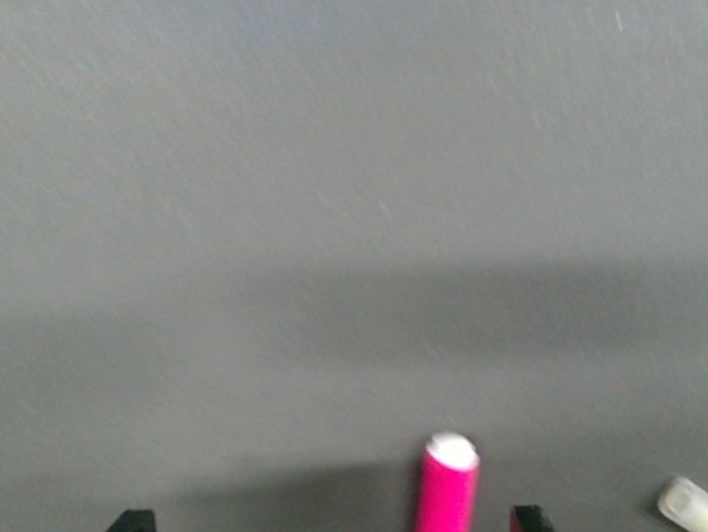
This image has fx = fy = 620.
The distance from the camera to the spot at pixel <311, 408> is 19.8cm.
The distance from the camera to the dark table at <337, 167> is 18.7cm.
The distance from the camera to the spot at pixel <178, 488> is 20.1cm.
